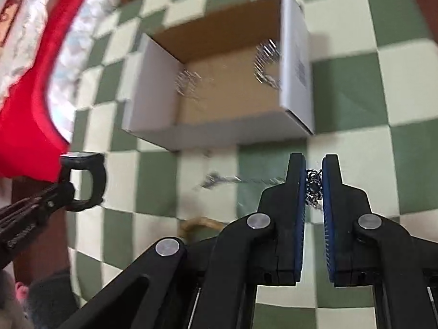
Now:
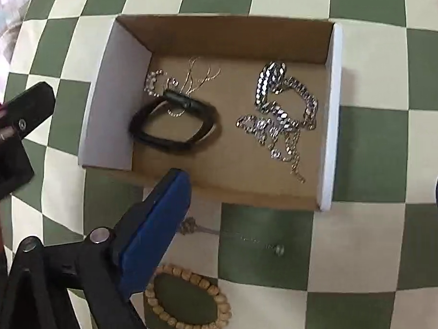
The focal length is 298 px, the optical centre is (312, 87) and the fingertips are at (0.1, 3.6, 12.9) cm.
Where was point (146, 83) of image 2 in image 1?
[177, 80]
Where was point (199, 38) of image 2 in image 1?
[208, 37]
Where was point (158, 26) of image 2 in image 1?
[176, 34]
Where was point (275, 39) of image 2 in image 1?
[256, 20]
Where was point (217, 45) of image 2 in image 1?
[222, 39]
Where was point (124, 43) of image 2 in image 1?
[156, 52]
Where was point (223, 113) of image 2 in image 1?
[235, 87]
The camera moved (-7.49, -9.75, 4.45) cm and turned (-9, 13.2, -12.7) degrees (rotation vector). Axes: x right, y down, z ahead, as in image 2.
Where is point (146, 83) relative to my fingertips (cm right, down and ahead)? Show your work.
Match in image 1: (177, 80)
Lens distortion: significant, but it mostly cancels in the depth
Corrected for the turn = (177, 80) rotated by (9, -13.2, 12.7) degrees = (90, -16)
Disparity in y = -16 - 83 = -99 px
Pixels from centre = -16 - 87 = -103 px
Depth = (focal length · move down - pixels from centre · move ahead) / disparity = (298 · (-9.75) - (-103) · 4.45) / (-99) = (-2905.5 - (-458.35)) / (-99) = -2447.15 / (-99) = 24.7 cm
Right of the camera ≈ -15.6 cm
Down from the camera ≈ -0.4 cm
Offset = (right, down, depth) - fingertips = (-15.6, -0.4, 24.7) - (0.1, 3.6, 12.9) = (-15.7, -4.0, 11.8) cm
Between the fingers? no
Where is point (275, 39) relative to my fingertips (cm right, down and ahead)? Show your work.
Match in image 1: (256, 20)
Lens distortion: small
Corrected for the turn = (256, 20) rotated by (9, -13.2, 12.7) degrees = (200, -58)
Disparity in y = -58 - 39 = -97 px
Pixels from centre = -58 - 87 = -145 px
Depth = (focal length · move down - pixels from centre · move ahead) / disparity = (298 · (-9.75) - (-145) · 4.45) / (-97) = (-2905.5 - (-645.25)) / (-97) = -2260.25 / (-97) = 23.3 cm
Right of the camera = (x - centre x) · depth / focal length = (275 - 312) · 23.3 / 298 = -2.9 cm
Down from the camera = (y - centre y) · depth / focal length = (39 - 87) · 23.3 / 298 = -3.8 cm
Offset = (right, down, depth) - fingertips = (-2.9, -3.8, 23.3) - (0.1, 3.6, 12.9) = (-3.0, -7.4, 10.4) cm
Between the fingers? no
